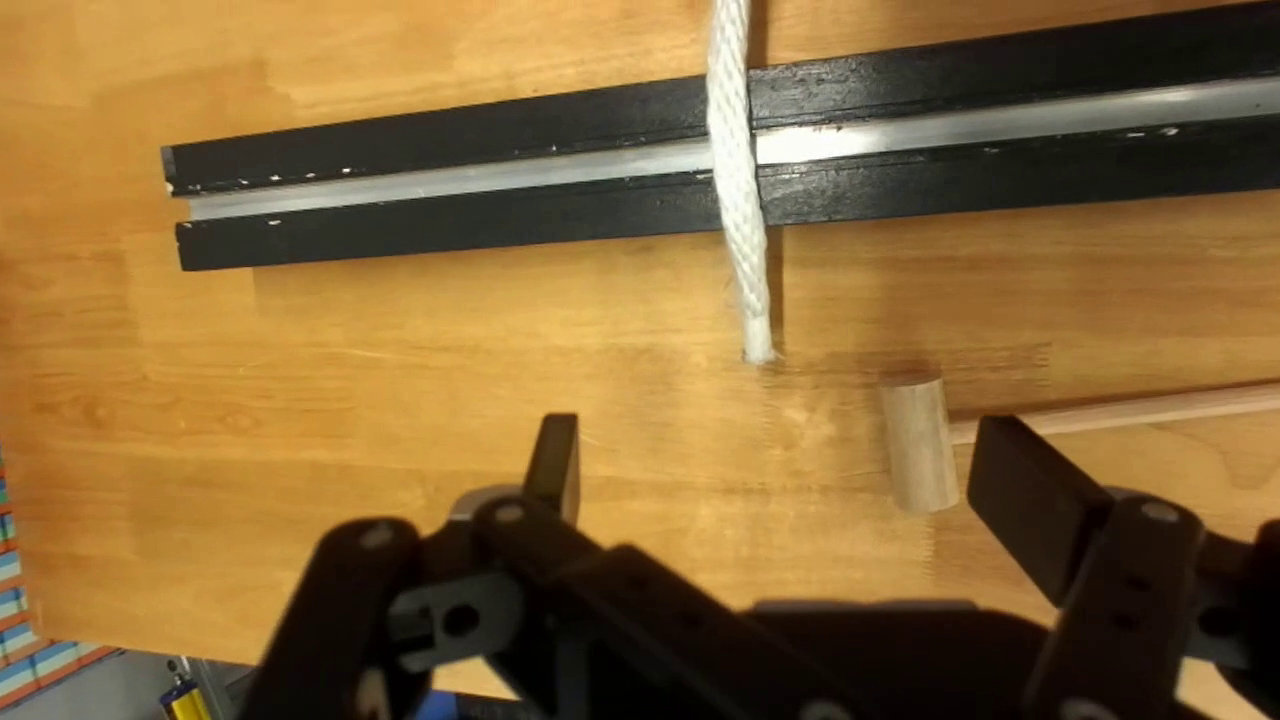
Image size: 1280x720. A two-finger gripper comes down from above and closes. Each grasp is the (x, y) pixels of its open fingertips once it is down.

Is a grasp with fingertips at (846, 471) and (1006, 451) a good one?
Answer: Yes

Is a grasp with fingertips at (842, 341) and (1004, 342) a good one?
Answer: No

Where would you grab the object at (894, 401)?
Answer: [[864, 442], [985, 431]]

